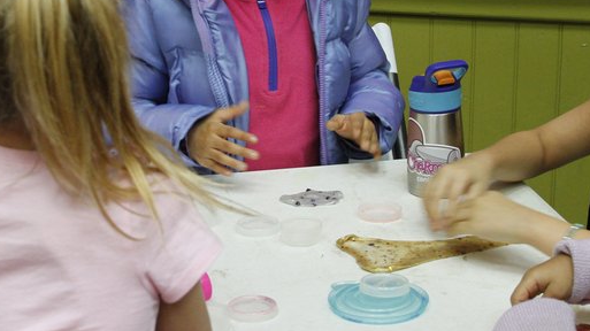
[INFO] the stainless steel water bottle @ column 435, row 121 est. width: 0.3 ft
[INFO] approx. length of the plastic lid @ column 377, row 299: 0.4 ft
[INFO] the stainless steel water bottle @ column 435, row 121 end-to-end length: 0.6 ft
